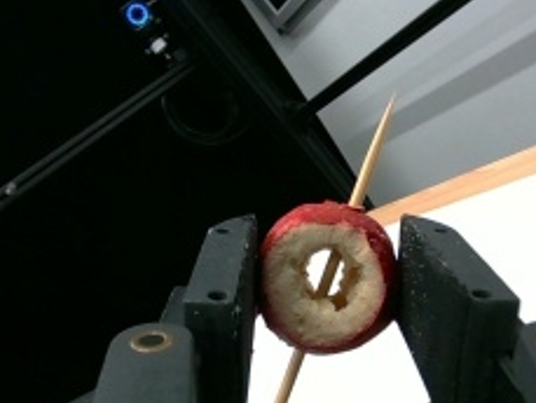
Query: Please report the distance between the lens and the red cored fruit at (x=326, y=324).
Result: 9.6cm
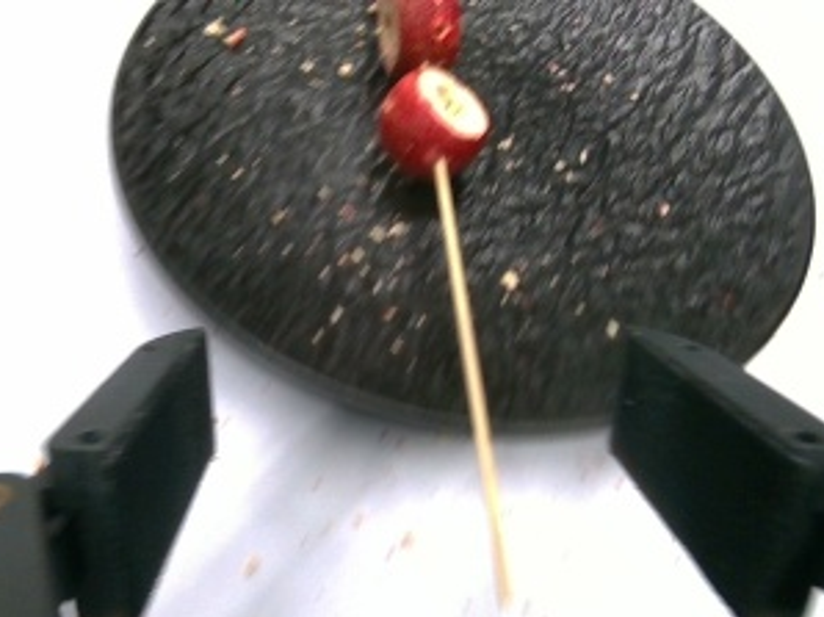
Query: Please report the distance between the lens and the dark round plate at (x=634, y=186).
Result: 18.6cm
